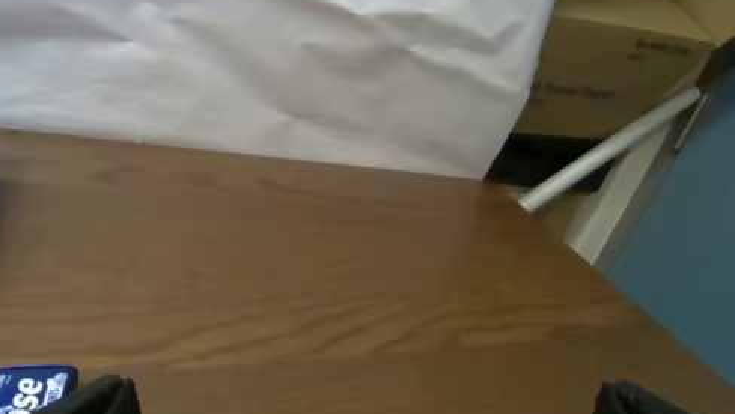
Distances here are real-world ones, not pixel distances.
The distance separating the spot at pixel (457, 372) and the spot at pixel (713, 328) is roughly 23.5 inches.
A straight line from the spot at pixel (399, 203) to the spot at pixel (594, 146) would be 17.0 inches long.
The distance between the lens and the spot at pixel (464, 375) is 14.7 inches.
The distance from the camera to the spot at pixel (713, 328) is 29.2 inches.
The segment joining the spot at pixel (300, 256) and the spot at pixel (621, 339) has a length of 12.7 inches.
